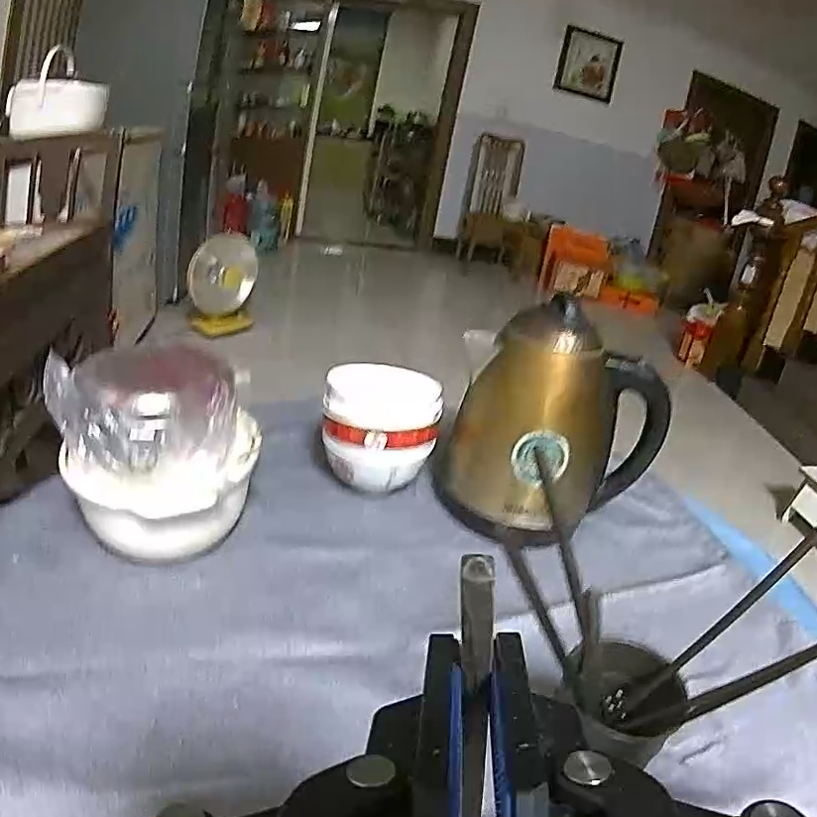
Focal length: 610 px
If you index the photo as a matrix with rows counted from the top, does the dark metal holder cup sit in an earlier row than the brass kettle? no
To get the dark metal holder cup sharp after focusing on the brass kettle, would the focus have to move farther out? no
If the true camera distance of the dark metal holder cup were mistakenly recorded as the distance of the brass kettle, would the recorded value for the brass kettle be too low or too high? too low
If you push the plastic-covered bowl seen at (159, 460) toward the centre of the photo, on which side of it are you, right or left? left
